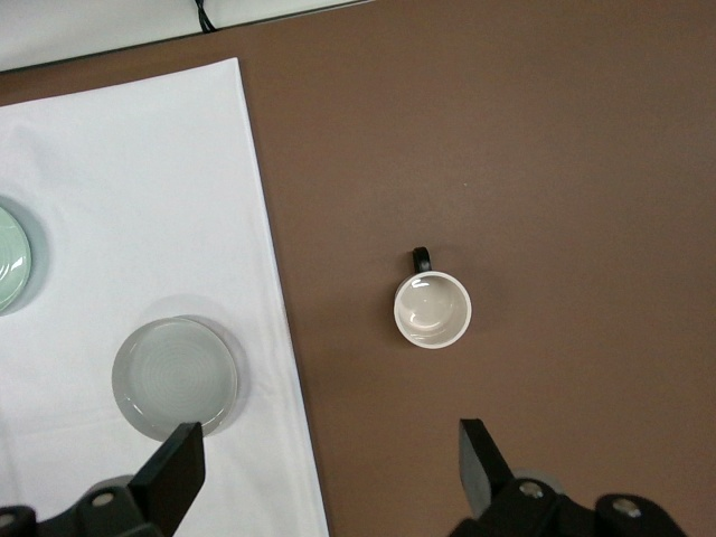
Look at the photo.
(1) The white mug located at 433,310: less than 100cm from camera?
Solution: yes
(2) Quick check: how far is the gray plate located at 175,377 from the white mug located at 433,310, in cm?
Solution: 38.8cm
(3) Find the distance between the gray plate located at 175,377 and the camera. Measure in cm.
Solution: 63.1cm
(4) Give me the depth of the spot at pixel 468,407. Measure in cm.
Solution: 61.8cm
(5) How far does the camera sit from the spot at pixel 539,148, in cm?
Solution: 59.5cm
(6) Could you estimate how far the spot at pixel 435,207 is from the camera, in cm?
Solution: 60.6cm
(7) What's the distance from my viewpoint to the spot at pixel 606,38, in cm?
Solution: 58.3cm
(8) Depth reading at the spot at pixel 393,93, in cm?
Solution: 60.0cm
